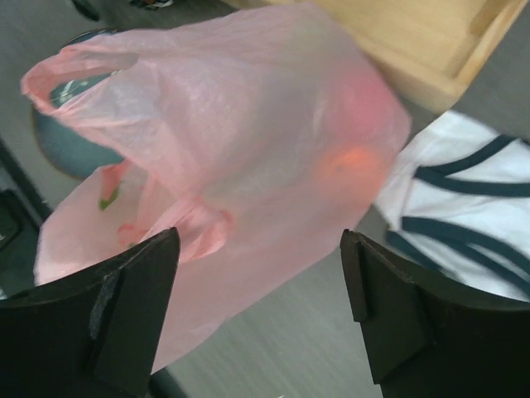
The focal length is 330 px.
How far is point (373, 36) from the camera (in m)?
0.39
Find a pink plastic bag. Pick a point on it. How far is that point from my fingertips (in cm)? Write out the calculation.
Where the fingertips would meet: pixel (260, 237), depth ≈ 14.9 cm
Pink plastic bag: pixel (258, 132), depth ≈ 27.9 cm
Ahead = object depth − fingertip depth = 27.9 − 14.9 = 13.0 cm
Right of the fingertips ≈ -0.4 cm
Down from the fingertips ≈ -7.5 cm
Total distance = √(ahead² + right² + down²) = √(13.0² + (-0.4)² + (-7.5)²) = 15.0 cm
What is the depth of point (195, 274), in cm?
24.3
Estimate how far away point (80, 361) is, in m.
0.07
